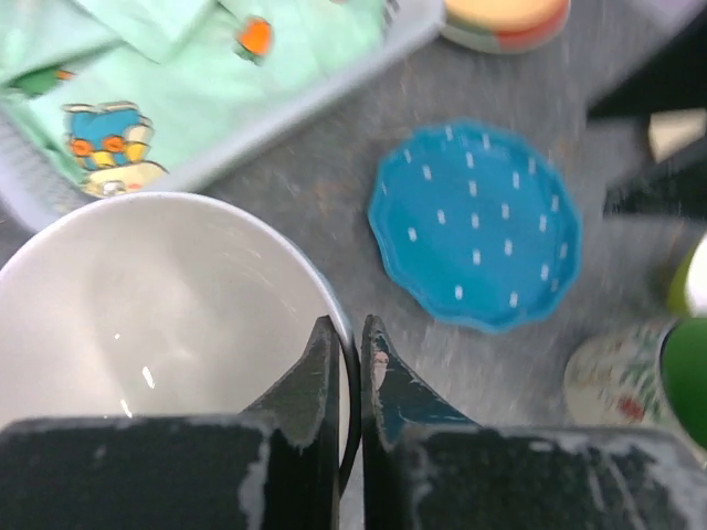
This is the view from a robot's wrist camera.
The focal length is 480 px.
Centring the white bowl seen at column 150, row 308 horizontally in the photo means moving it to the right.
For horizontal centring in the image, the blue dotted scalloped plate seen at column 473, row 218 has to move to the left.
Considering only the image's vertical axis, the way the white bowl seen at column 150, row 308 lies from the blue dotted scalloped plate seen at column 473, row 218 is down.
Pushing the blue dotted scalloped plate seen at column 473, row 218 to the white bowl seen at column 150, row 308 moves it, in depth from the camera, closer
